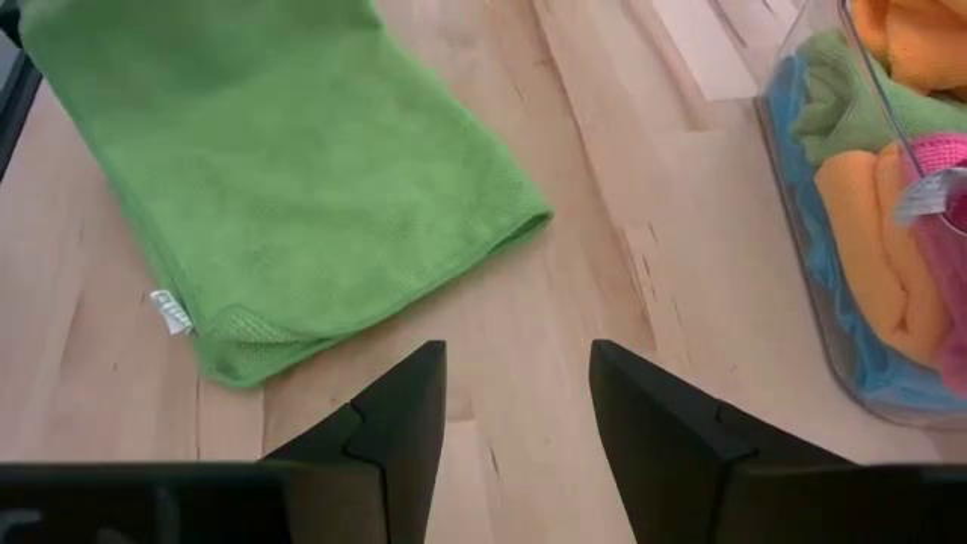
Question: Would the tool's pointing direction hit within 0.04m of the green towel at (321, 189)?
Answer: no

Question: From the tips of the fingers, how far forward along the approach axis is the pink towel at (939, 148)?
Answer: approx. 0.117m

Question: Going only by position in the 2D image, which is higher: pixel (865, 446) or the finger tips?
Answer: the finger tips

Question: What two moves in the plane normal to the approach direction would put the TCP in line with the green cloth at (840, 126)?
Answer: right: 0.174m / up: 0.040m

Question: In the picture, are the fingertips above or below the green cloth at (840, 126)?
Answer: below

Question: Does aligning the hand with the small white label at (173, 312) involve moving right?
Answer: no

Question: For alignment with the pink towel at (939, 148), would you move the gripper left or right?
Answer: right

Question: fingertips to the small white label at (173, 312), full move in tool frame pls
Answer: left: 0.158m / down: 0.043m / forward: 0.117m

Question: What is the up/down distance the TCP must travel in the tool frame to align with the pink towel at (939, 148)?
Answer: up: 0.034m

